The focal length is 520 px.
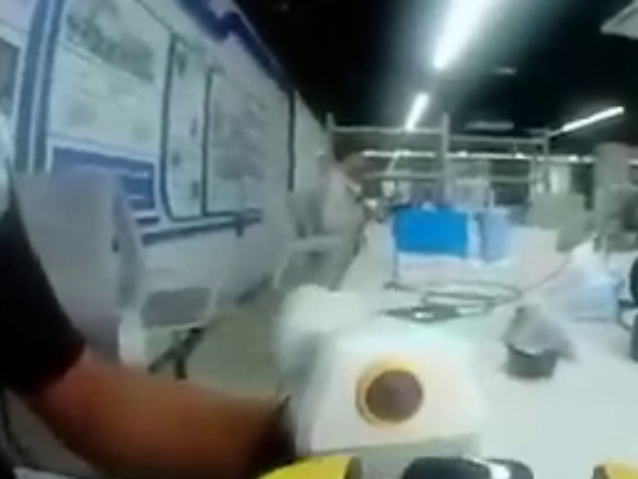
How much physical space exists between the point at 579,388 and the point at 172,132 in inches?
112.52

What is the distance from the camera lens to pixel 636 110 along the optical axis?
4.650 m

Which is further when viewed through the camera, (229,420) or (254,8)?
(254,8)

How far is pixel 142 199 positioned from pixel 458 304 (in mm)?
2140

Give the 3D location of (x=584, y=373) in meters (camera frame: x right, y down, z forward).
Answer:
(0.280, 0.152, 0.507)

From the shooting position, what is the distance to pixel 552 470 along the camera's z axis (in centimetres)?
32.1

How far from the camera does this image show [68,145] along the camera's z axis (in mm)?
1910

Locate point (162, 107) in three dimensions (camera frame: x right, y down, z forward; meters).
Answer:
(-0.915, -0.699, 2.814)

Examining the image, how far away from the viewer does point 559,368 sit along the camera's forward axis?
53.5 cm

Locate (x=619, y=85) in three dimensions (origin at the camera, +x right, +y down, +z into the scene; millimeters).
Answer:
(3024, -1623, 4614)

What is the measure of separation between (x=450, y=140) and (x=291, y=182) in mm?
1768

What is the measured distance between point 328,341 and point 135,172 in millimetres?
2567

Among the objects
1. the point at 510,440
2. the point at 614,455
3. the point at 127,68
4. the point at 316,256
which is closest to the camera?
the point at 614,455

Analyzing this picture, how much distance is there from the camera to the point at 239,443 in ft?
1.062

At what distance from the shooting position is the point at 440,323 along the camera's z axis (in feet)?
2.567

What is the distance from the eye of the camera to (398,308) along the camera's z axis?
0.875 m

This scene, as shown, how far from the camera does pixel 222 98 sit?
374.8 cm

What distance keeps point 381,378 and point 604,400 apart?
34.9 centimetres

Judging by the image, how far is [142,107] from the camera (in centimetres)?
257.2

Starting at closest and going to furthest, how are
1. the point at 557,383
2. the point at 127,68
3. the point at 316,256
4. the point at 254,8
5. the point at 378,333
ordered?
the point at 378,333
the point at 557,383
the point at 127,68
the point at 316,256
the point at 254,8

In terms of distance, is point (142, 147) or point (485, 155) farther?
point (485, 155)

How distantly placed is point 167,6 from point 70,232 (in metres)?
1.933

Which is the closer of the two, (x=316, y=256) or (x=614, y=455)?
(x=614, y=455)
